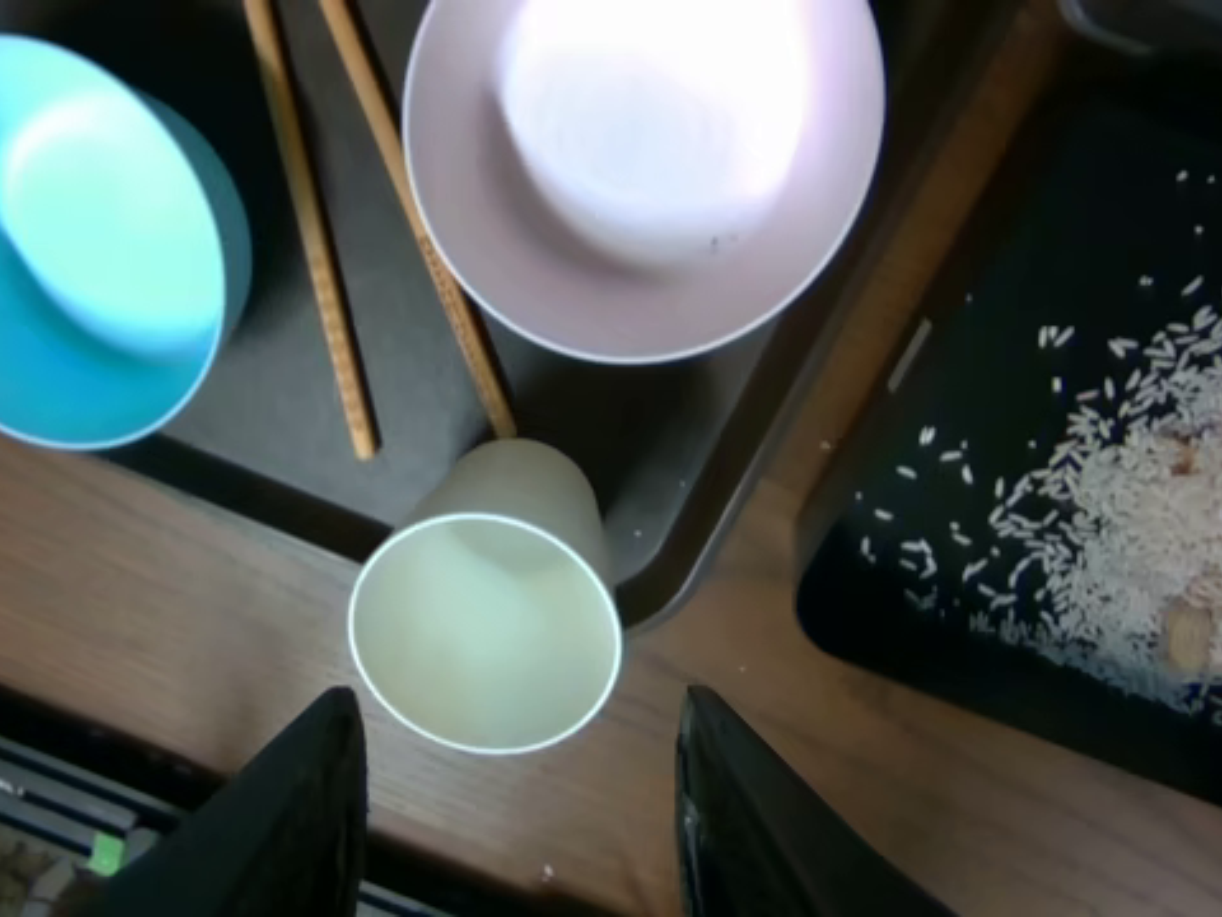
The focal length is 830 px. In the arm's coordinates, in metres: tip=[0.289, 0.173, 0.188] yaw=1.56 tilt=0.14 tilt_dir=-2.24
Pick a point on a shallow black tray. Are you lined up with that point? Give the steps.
Shallow black tray: at (660, 429)
Going straight down, the gripper lands at: (577, 364)
Error right in the image ≈ 0.029 m
Error up in the image ≈ -0.022 m
Image right, in the arm's axes = (cos(yaw), sin(yaw)) = (cos(1.56), sin(1.56)) = (0.011, 1.000)
Image up, in the arm's axes = (-sin(yaw), cos(yaw)) = (-1.000, 0.011)
Move = error right × image right + error up × image up = 0.029 × (0.011, 1.000) + (-0.022) × (-1.000, 0.011) = (0.022, 0.029) m
New position = tip + move = (0.289, 0.173) + (0.022, 0.029) = (0.311, 0.202) m
Distance to move = √(0.022² + 0.029²) = 0.036 m
Lined up (within 0.02 m)? 0.036 ≥ 0.02, so no
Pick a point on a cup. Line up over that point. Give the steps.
Cup: at (484, 638)
Going straight down, the gripper lands at: (577, 364)
Error right in the image ≈ -0.026 m
Error up in the image ≈ -0.083 m
Image right, in the arm's axes = (cos(yaw), sin(yaw)) = (cos(1.56), sin(1.56)) = (0.011, 1.000)
Image up, in the arm's axes = (-sin(yaw), cos(yaw)) = (-1.000, 0.011)
Move = error right × image right + error up × image up = -0.026 × (0.011, 1.000) + (-0.083) × (-1.000, 0.011) = (0.083, -0.027) m
New position = tip + move = (0.289, 0.173) + (0.083, -0.027) = (0.372, 0.146) m
Distance to move = √(0.083² + (-0.027)²) = 0.087 m
Lined up before the move (within 0.02 m)? 0.087 ≥ 0.02, so no
